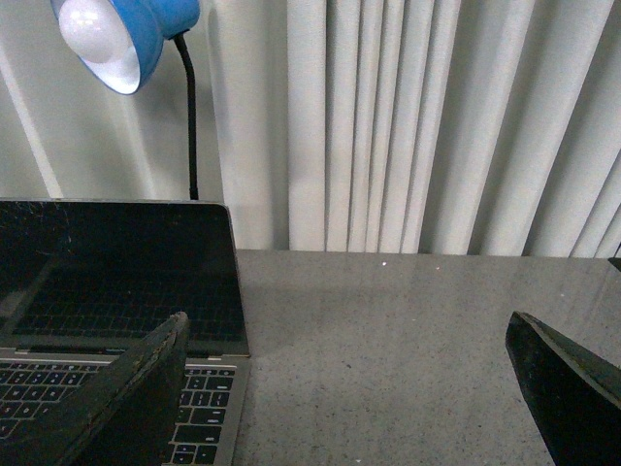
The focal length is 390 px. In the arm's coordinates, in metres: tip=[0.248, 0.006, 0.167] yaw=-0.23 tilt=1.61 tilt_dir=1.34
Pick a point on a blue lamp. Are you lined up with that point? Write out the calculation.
Blue lamp: pixel (127, 33)
Where the gripper would land if lowered vertically: below the picture
Offset right in the picture ≈ -0.174 m
Offset up in the picture ≈ 0.315 m
Picture right, in the arm's axes = (cos(yaw), sin(yaw)) = (cos(-0.23), sin(-0.23)) = (0.974, -0.228)
Picture up, in the arm's axes = (-sin(yaw), cos(yaw)) = (0.228, 0.974)
Move = offset right · picture right + offset up · picture up = -0.174 · (0.974, -0.228) + 0.315 · (0.228, 0.974) = (-0.098, 0.346) m
Goal = tip + move = (0.248, 0.006) + (-0.098, 0.346) = (0.150, 0.352) m
Length of the move = √((-0.098)² + 0.346²) = 0.360 m
Lined up (within 0.02 m)? 0.360 ≥ 0.02, so no
